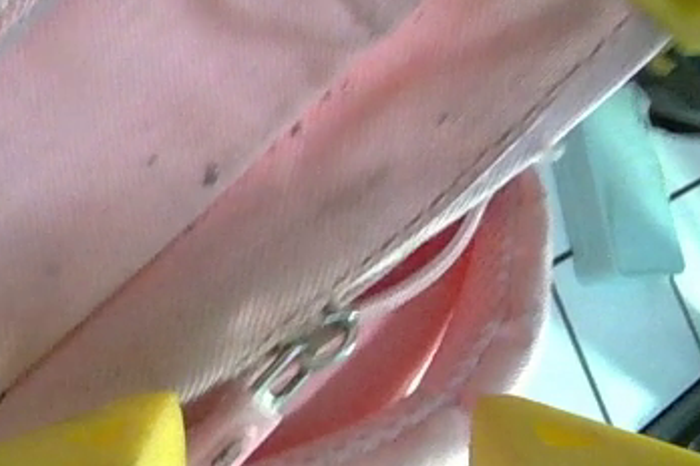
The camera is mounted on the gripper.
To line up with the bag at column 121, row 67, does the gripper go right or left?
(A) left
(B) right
(A)

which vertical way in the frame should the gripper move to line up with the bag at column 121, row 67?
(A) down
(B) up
(B)

